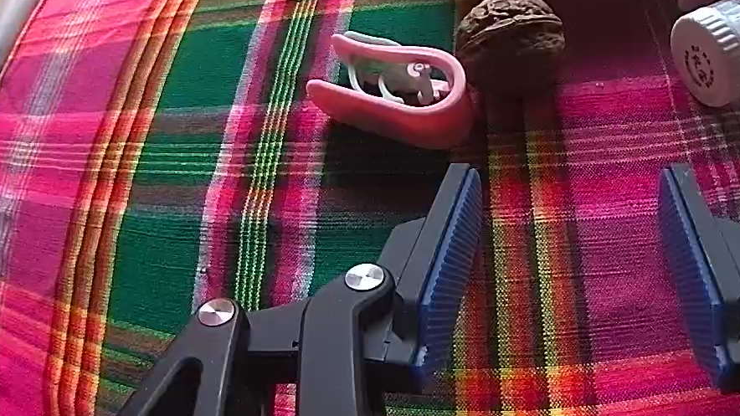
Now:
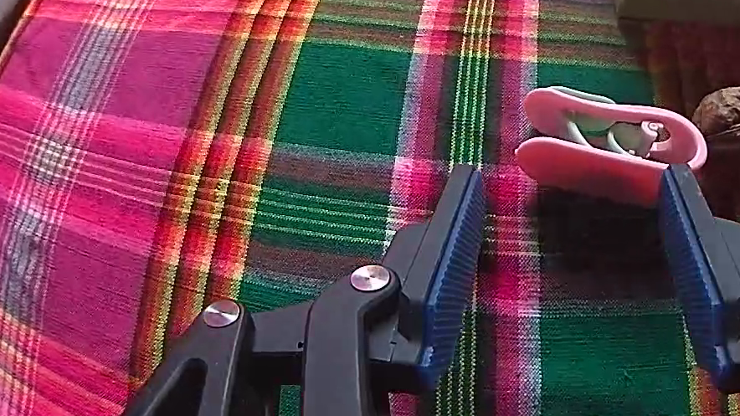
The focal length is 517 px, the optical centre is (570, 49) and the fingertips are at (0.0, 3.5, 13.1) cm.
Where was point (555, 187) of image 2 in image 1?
[334, 119]
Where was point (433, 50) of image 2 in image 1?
[272, 18]
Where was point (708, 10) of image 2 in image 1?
out of view
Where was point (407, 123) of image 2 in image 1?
[244, 78]
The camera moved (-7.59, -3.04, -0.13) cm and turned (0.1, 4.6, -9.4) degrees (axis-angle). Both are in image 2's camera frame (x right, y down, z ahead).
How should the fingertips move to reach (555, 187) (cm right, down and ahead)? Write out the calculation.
Match in image 1: (334, 119)
Lens distortion: large, but it has little effect on this depth
Without the rotation = (334, 119) rotated by (-0.1, -4.6, 9.4) degrees = (273, 78)
Parallax in x = 273 - 555 = -282 px
Pixels from centre = 273 - 570 = -297 px
Depth = (focal length * move right - pixels from centre * move ahead) / parallax = (517 * (-7.59) - (-297) * (-0.13)) / (-282) = (-3924.03 - 38.61) / (-282) = -3962.64 / (-282) = 14.1 cm
Right of the camera = (x - centre x) * depth / focal length = (555 - 570) * 14.1 / 517 = -0.4 cm
Down from the camera = (y - centre y) * depth / focal length = (187 - 49) * 14.1 / 517 = 3.8 cm
From the fingertips = (right, down, depth) - fingertips = (-0.4, 3.8, 14.1) - (0.0, 3.5, 13.1) = (-0.4, 0.3, 1.0) cm
Between the fingers? maybe
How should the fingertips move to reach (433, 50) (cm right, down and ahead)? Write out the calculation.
Match in image 1: (272, 18)
Lens distortion: too large to triangulate
Depth ~ 15.9 cm
Right of the camera = (x - centre x) * depth / focal length = (433 - 570) * 15.9 / 517 = -4.2 cm
Down from the camera = (y - centre y) * depth / focal length = (50 - 49) * 15.9 / 517 = 0.0 cm
From the fingertips = (right, down, depth) - fingertips = (-4.2, 0.0, 15.9) - (0.0, 3.5, 13.1) = (-4.2, -3.5, 2.8) cm
Between the fingers? no
